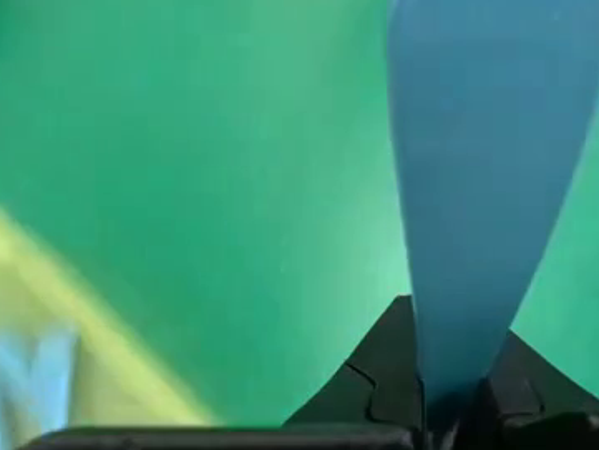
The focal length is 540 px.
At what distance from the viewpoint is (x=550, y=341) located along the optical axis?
0.323 m

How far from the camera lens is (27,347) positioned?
11.54 inches

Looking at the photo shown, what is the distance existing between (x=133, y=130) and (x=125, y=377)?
5.48 inches

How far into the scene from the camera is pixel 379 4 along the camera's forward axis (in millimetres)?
363

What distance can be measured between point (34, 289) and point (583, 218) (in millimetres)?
333

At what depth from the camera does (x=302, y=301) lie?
0.315m

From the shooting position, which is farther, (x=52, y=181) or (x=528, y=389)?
(x=52, y=181)

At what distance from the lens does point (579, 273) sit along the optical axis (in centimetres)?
33.4

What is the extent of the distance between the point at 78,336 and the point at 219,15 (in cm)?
20.8

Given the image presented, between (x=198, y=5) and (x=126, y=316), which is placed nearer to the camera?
(x=126, y=316)

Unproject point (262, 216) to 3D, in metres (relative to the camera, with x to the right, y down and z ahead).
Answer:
(-0.020, -0.005, 0.325)

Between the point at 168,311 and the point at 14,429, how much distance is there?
9.1 centimetres

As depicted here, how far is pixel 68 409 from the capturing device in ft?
0.951

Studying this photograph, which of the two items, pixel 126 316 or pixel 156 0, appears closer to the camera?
pixel 126 316

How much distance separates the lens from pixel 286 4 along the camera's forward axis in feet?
1.170

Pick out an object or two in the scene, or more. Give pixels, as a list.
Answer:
- light blue spoon handle [495,143]

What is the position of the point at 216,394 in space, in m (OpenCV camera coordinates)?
(-0.044, 0.092, 0.301)

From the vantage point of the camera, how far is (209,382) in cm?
30.2
